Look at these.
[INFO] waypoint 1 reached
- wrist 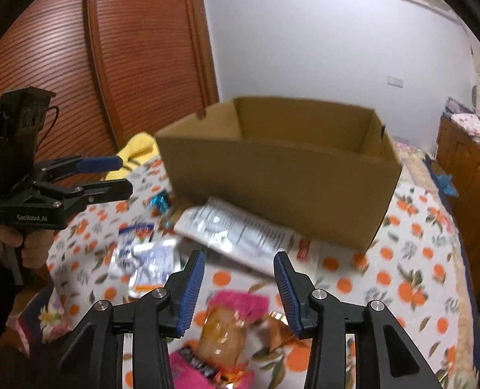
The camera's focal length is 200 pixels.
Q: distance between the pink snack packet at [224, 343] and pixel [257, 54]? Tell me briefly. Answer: About 226cm apart.
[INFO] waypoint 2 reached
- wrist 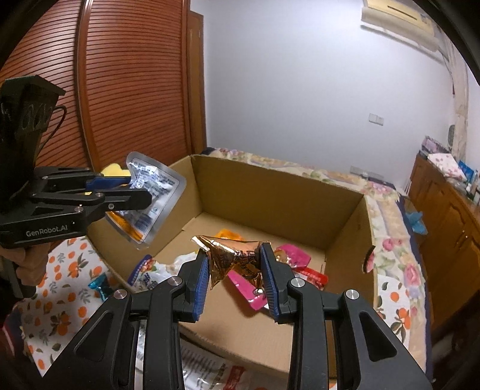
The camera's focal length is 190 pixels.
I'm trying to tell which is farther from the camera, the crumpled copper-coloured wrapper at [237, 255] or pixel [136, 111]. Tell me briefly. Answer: My answer is pixel [136, 111].
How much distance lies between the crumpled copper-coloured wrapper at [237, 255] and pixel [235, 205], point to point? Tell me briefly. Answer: Roughly 23cm.
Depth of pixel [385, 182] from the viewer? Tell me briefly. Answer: 151cm or so.
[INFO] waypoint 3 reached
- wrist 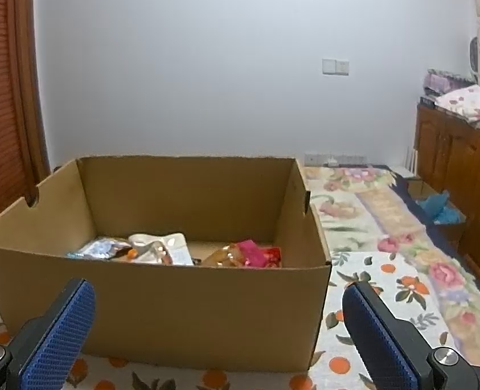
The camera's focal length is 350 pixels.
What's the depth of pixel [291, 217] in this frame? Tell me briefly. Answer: Approximately 40cm.
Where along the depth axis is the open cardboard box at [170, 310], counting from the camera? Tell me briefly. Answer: The camera is 25cm from the open cardboard box at [170, 310].
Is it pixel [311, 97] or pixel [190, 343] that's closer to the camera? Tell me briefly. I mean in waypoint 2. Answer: Should be pixel [190, 343].
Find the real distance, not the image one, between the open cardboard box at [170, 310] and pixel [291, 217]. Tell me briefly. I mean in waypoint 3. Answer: Estimated: 20cm.
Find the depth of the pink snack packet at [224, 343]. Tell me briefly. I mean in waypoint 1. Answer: Roughly 12cm from the viewpoint.
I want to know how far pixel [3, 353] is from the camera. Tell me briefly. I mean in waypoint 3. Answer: Its depth is about 7cm.
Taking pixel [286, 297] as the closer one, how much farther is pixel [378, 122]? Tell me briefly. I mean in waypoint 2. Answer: 123cm.
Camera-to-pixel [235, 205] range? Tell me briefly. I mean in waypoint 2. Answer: Looks like 34cm.
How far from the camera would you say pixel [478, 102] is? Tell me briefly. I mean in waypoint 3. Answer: Roughly 148cm from the viewpoint.
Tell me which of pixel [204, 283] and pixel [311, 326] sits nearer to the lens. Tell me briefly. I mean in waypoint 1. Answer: Pixel [311, 326].
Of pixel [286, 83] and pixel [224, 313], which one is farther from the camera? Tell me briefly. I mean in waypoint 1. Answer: I think pixel [286, 83].
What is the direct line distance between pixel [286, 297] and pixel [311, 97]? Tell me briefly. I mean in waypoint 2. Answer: Roughly 193cm in a straight line.
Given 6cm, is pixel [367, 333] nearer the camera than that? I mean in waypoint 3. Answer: no
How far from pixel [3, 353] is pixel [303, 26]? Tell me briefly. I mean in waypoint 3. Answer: ~215cm
